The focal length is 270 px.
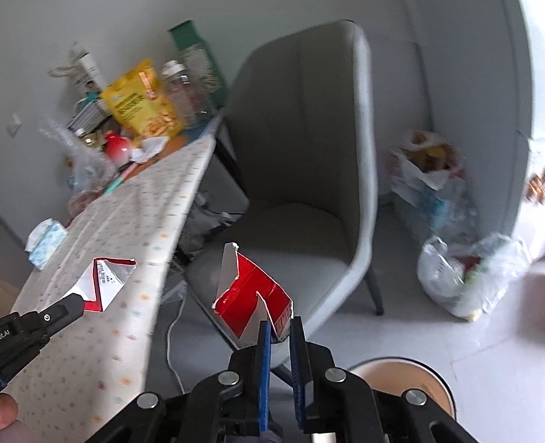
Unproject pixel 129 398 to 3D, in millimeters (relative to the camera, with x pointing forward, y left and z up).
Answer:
(164, 125, -145)

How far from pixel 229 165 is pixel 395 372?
2.681 ft

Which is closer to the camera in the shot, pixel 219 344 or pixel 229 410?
pixel 229 410

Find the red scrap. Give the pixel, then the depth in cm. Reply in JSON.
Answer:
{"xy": [254, 303], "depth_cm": 11.9}

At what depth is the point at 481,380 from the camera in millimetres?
504

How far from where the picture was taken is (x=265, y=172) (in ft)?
2.475

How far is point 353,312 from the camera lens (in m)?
0.888

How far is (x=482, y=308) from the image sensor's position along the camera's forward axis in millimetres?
507

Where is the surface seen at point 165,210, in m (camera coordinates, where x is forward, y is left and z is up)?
(0.353, 0.150, 0.019)

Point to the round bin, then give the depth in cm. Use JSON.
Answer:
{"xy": [402, 376], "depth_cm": 38.3}

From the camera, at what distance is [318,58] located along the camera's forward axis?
1.547 feet

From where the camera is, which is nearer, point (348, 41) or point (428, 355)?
point (348, 41)

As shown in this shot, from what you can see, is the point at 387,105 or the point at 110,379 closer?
the point at 110,379

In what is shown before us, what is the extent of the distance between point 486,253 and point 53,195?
1.997 metres

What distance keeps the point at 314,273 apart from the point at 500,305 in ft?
2.450

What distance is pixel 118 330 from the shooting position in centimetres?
20.4

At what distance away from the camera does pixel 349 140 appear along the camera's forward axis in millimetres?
434

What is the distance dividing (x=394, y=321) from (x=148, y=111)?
3.505 feet

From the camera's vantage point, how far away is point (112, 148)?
0.725 m
